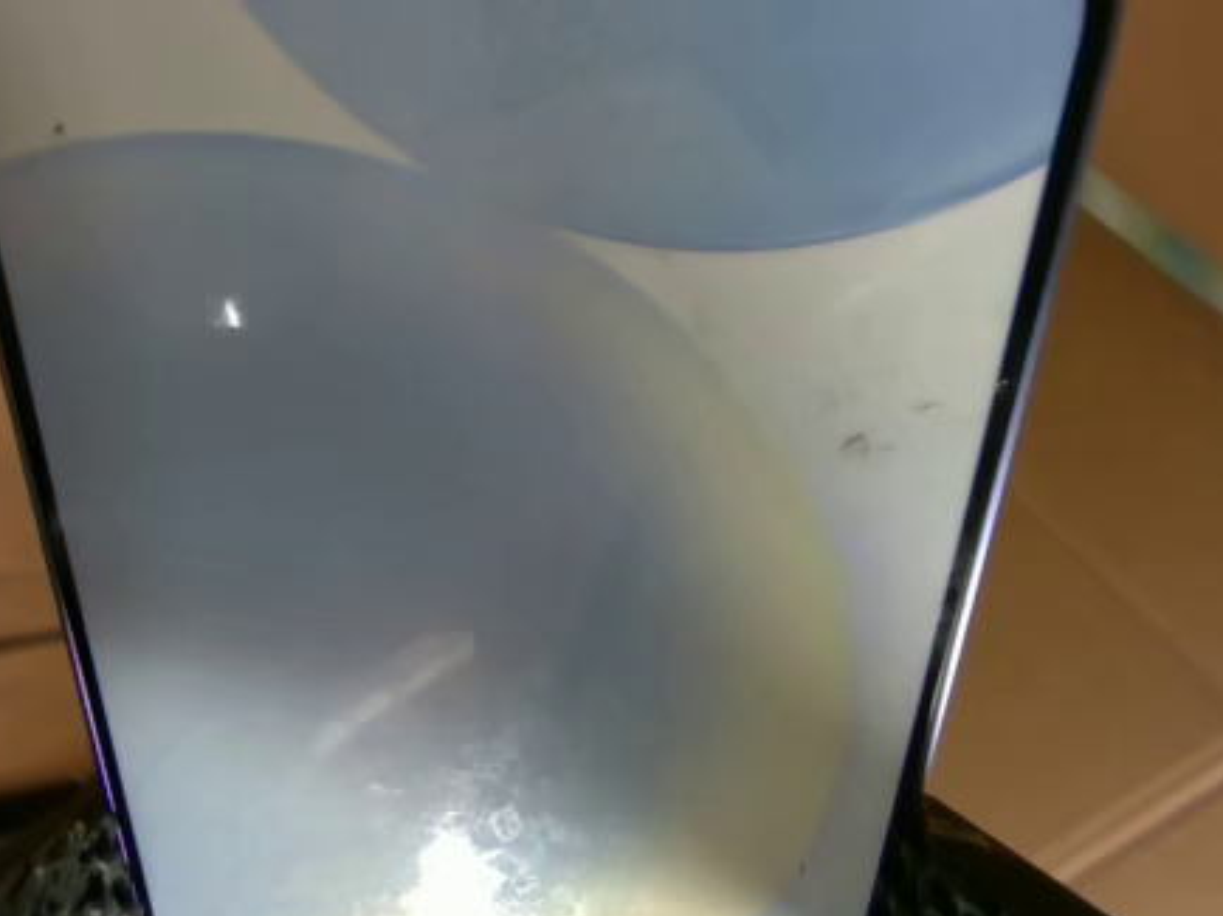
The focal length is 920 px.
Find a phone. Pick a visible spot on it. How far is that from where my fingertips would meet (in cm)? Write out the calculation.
Where the fingertips would meet: pixel (511, 833), depth ≈ 9.5 cm
Phone: pixel (514, 297), depth ≈ 6.7 cm
Forward = object depth - fingertip depth = 6.7 - 9.5 = -2.8 cm
Right of the fingertips ≈ 0.0 cm
Down from the fingertips ≈ -4.9 cm
Distance = sqrt(forward^2 + right^2 + down^2) = sqrt((-2.8)^2 + 0.0^2 + (-4.9)^2) = 5.6 cm
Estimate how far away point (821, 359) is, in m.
0.067
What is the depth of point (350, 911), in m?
0.092
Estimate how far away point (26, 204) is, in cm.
6.5
